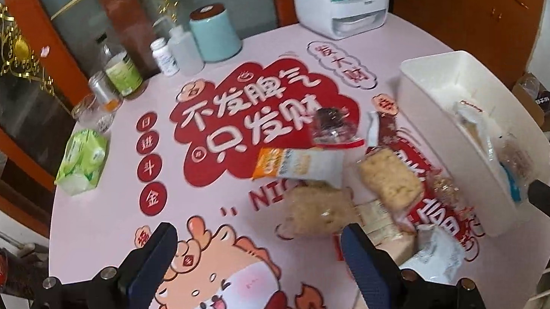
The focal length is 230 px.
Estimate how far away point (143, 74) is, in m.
0.600
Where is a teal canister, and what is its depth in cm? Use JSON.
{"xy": [214, 34], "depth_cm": 48.5}
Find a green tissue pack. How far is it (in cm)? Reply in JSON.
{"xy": [82, 157], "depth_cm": 39.9}
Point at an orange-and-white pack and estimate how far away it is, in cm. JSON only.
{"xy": [297, 164], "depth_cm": 30.1}
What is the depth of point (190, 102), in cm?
47.7
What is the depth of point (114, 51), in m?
0.447
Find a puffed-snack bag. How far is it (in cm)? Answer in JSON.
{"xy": [316, 212], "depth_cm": 25.0}
